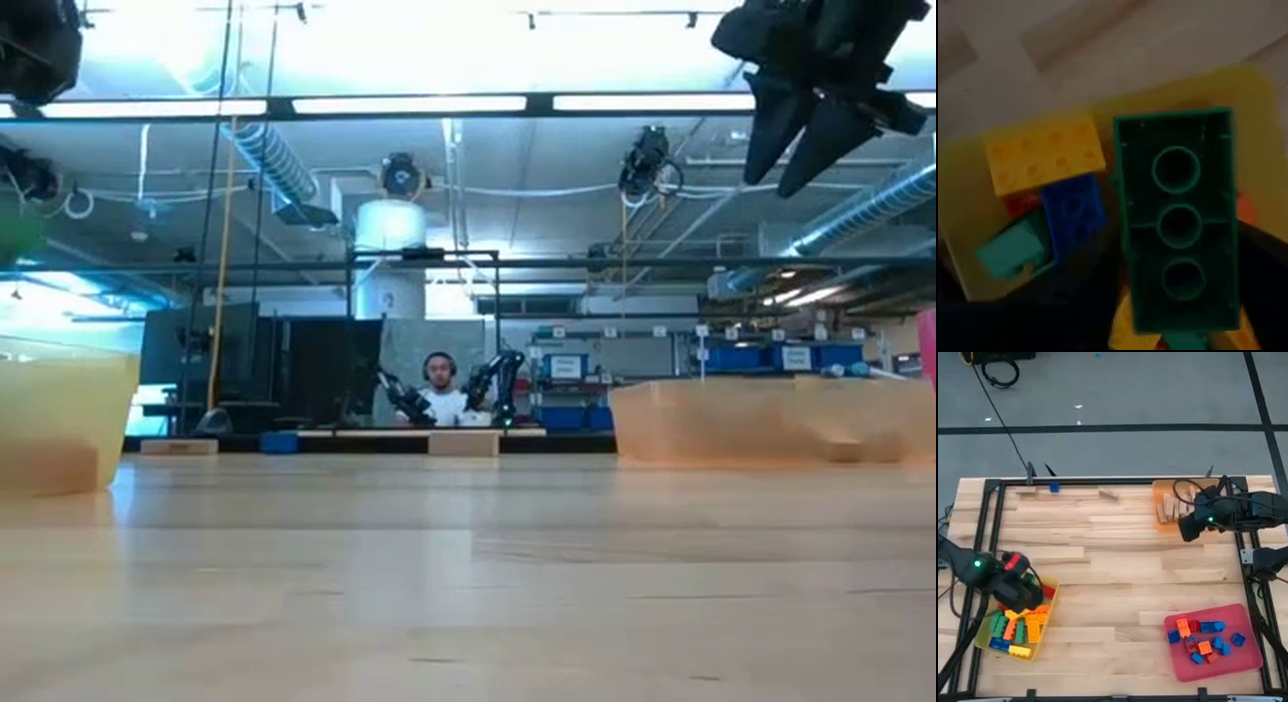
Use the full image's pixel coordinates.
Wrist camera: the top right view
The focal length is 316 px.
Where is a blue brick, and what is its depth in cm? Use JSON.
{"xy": [1073, 210], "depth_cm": 17.8}
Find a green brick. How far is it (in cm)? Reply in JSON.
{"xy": [1177, 219], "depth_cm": 9.9}
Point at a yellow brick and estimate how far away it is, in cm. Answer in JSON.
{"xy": [1045, 154], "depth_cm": 17.8}
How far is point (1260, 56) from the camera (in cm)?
23.5
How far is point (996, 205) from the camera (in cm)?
22.4
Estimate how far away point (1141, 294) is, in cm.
9.3
